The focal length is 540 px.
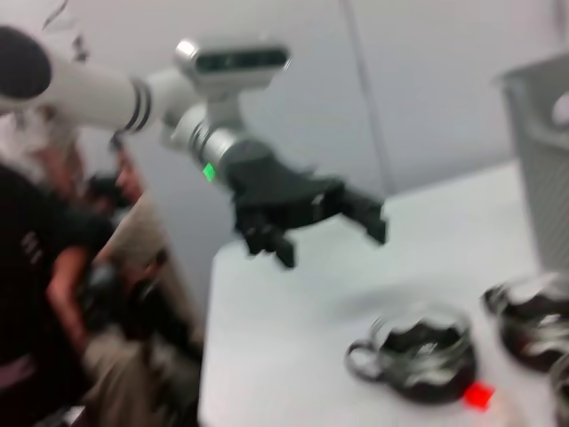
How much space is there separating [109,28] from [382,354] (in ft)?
2.152

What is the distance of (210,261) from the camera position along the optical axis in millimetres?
925

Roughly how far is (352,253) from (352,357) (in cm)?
20.8

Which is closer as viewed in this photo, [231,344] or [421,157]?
[231,344]

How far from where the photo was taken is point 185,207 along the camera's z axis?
89.5 cm

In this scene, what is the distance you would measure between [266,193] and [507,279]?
10.09 inches

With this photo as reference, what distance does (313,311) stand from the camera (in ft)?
1.863

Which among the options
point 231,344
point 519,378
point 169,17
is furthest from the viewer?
point 169,17

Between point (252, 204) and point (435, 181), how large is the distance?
0.527m

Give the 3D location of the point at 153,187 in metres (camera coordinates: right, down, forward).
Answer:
(-0.223, -0.047, 0.883)

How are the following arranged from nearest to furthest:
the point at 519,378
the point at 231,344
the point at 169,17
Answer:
1. the point at 519,378
2. the point at 231,344
3. the point at 169,17

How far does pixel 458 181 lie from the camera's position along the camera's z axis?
0.800m

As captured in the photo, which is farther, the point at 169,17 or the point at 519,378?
the point at 169,17

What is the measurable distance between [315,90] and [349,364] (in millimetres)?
502

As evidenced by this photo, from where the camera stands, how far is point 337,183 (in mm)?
462

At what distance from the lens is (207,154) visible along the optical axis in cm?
48.7

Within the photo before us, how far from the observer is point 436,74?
32.51 inches

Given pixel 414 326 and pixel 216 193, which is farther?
pixel 216 193

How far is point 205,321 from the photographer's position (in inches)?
37.84

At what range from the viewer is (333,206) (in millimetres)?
463

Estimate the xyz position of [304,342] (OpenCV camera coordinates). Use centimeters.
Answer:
(1.4, 12.2, 51.9)

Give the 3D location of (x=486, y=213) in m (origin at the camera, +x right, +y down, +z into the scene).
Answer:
(0.244, -0.002, 0.672)

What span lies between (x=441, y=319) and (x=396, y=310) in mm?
84
